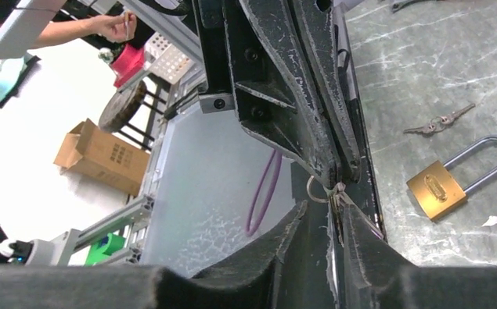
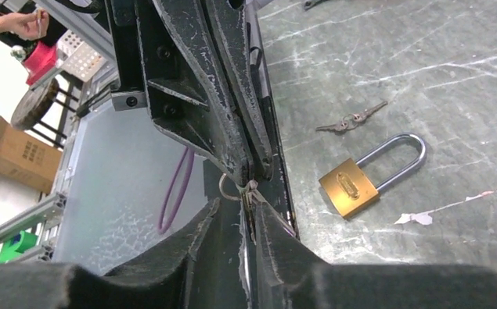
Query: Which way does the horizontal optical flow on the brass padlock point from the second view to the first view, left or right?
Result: right
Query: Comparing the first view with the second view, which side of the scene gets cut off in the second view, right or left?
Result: left
